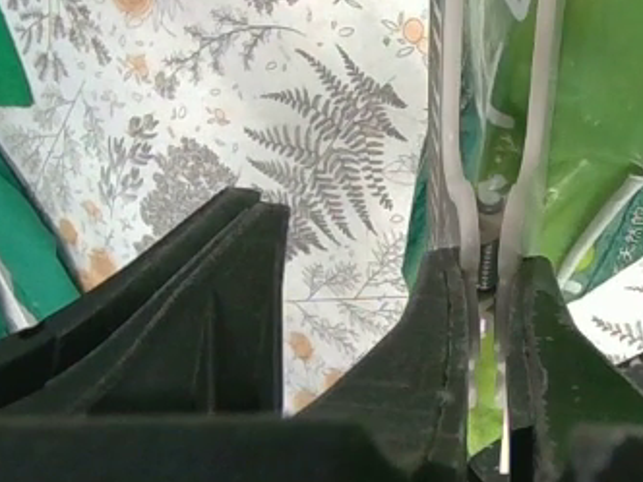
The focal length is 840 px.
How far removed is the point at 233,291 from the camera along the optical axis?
0.926ft

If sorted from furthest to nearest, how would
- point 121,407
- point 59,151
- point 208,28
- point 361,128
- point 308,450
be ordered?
point 59,151
point 208,28
point 361,128
point 121,407
point 308,450

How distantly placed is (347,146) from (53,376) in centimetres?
22.9

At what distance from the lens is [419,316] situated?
112 mm

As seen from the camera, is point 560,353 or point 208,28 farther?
point 208,28

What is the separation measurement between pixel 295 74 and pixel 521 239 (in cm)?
34.8

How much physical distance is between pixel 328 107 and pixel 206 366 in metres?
0.217

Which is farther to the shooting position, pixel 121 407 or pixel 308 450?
pixel 121 407

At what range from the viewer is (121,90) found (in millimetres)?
564

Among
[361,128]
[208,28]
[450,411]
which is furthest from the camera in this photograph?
[208,28]

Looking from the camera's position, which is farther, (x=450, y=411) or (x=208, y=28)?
(x=208, y=28)

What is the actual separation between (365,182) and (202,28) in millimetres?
130

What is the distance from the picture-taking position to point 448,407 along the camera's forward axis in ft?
0.275

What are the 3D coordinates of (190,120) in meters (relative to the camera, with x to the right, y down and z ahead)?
(-0.077, -0.074, 0.536)

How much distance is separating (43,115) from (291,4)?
25.9 cm

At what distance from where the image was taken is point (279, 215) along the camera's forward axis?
28.8cm

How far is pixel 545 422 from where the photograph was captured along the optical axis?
7.7cm

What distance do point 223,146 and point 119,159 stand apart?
4.08 inches

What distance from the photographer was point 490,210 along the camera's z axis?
0.448 ft

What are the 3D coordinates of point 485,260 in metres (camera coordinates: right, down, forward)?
(0.027, 0.003, 0.135)

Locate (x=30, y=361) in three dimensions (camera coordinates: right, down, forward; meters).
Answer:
(-0.084, 0.035, 0.276)

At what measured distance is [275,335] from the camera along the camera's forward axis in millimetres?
294

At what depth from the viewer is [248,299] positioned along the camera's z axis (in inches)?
11.25
